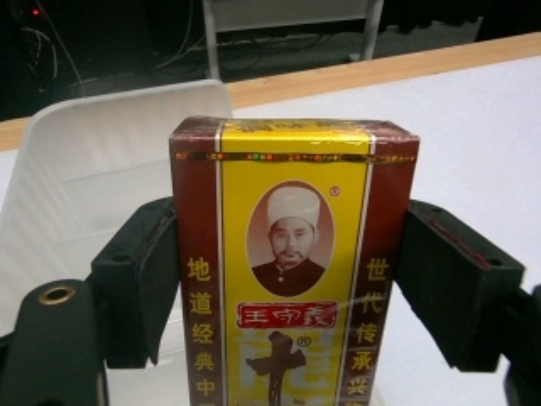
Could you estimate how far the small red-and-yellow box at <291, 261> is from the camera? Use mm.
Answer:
Its depth is about 91 millimeters.
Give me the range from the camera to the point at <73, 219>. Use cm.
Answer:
22.5 centimeters, roughly.
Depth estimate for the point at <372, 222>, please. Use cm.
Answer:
Depth: 8.9 centimeters.
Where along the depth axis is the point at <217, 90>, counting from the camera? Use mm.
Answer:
It's about 245 millimeters away.
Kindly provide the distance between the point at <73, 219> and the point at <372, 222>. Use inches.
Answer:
That's roughly 8.0 inches.
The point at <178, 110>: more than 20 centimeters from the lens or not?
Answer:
Yep.
